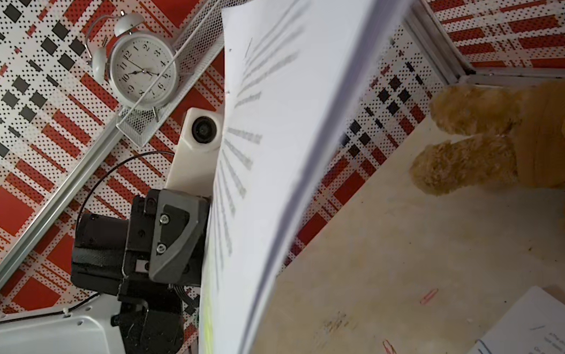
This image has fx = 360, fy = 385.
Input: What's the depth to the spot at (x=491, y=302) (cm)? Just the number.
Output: 46.3
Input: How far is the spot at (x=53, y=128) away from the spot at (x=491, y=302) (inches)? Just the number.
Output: 27.1
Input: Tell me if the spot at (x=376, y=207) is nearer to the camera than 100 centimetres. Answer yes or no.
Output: yes
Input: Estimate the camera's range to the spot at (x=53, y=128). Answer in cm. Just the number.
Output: 58.0
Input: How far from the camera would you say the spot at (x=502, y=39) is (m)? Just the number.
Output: 0.688
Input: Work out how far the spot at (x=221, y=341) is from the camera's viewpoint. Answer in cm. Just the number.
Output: 8.1
